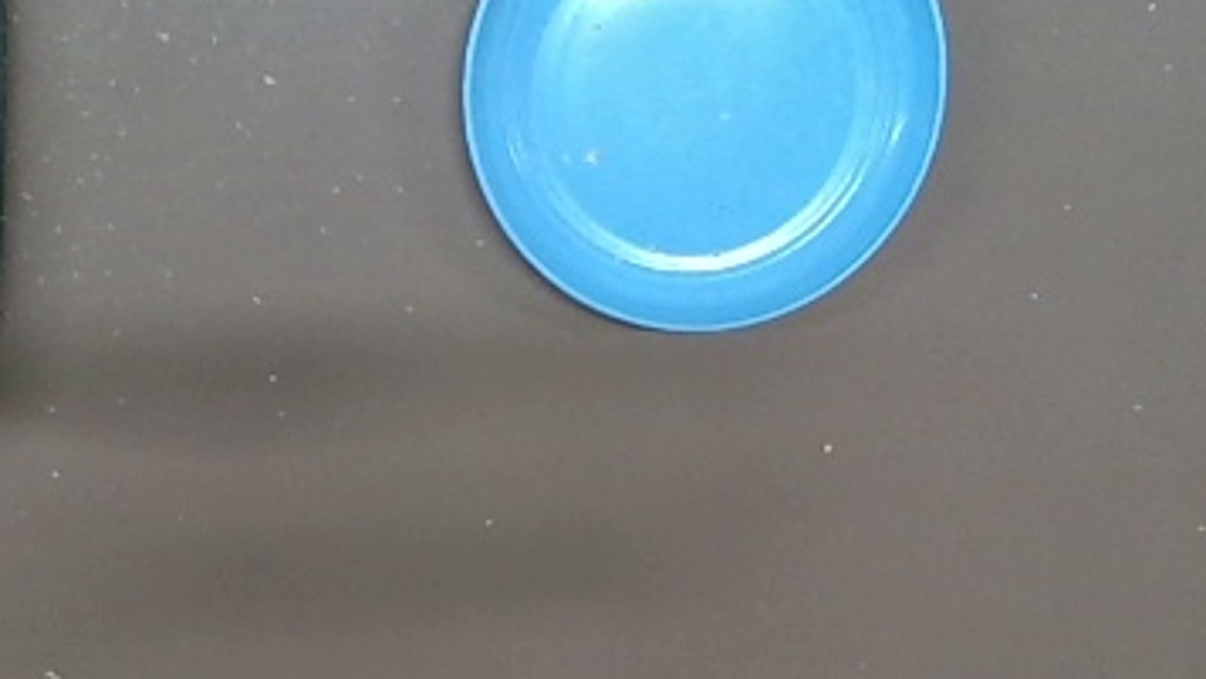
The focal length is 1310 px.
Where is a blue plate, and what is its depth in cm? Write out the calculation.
Position in the image: (711, 38)
Endpoints: (464, 82), (944, 82)
Size in pixels = 944 - 464 = 480 px
Physical size ≈ 19.8 cm
Depth = focal length × physical size / size in pixels = 1310 × 19.8 / 480 = 54.0 cm
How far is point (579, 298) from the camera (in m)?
0.555
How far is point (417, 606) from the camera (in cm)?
61.9
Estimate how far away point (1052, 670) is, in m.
0.647
